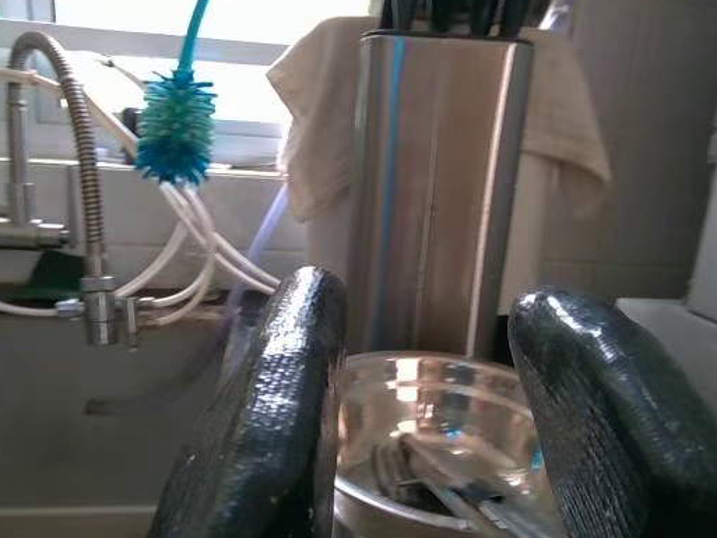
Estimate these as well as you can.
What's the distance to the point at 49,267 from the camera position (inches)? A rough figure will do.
21 inches from the camera.

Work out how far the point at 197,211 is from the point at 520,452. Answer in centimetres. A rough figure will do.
Roughly 31 centimetres in a straight line.

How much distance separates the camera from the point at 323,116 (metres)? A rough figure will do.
Roughly 0.44 metres from the viewpoint.

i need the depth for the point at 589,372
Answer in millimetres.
Roughly 69 millimetres from the viewpoint.

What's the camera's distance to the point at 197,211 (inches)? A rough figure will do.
Roughly 18 inches.

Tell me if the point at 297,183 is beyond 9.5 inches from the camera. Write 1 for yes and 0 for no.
1

